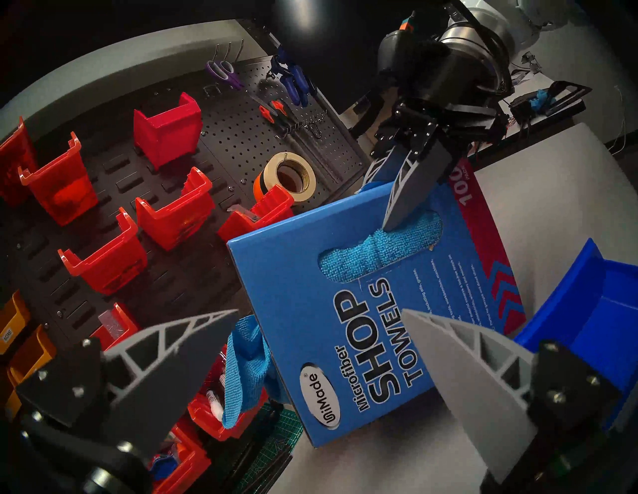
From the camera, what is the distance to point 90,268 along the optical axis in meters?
0.254

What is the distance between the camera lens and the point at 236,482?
0.309 meters

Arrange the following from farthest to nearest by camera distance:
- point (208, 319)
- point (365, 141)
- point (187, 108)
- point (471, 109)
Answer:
1. point (365, 141)
2. point (187, 108)
3. point (471, 109)
4. point (208, 319)

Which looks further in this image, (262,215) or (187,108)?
(262,215)

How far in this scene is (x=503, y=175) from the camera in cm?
57.2

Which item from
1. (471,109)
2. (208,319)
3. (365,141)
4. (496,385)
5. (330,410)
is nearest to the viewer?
(496,385)

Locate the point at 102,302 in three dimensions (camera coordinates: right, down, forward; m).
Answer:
(-0.380, 0.095, 0.366)

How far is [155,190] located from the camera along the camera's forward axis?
463 millimetres

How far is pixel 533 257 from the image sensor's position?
31.1 cm

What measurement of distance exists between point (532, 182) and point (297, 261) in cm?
56.6

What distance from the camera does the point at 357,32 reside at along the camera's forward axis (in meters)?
0.515

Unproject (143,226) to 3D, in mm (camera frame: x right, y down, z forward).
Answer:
(-317, -40, 405)

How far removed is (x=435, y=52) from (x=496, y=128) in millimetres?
89

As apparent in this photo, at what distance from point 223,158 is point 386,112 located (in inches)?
29.89

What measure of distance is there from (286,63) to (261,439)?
0.911 meters

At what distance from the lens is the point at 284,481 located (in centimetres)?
27.4

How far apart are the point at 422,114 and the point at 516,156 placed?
646 millimetres

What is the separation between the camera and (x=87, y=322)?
344 mm

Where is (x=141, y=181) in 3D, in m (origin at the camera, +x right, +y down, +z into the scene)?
(-0.361, -0.136, 0.449)

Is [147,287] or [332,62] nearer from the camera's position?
[147,287]

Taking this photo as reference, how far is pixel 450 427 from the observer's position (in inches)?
8.43

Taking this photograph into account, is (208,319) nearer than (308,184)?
Yes

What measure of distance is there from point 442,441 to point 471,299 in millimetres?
147
